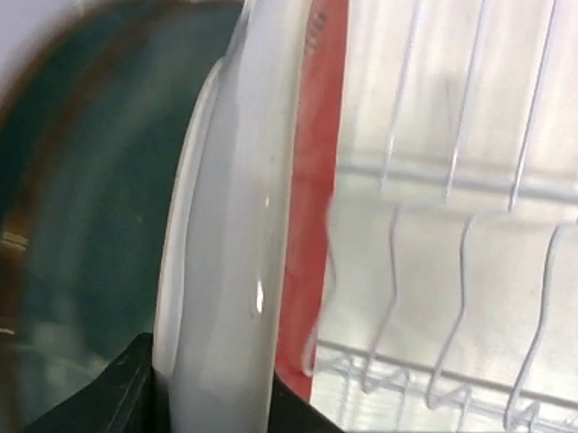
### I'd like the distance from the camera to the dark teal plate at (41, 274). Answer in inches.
The dark teal plate at (41, 274) sits about 6.0 in away.

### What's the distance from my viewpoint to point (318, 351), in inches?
Close to 13.4 in.

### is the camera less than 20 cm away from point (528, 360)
No

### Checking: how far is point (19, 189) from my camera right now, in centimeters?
14.6 cm.

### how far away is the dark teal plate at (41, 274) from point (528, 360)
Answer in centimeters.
23.7 cm or so.

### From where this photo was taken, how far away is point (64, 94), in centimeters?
Roughly 15.6 cm.

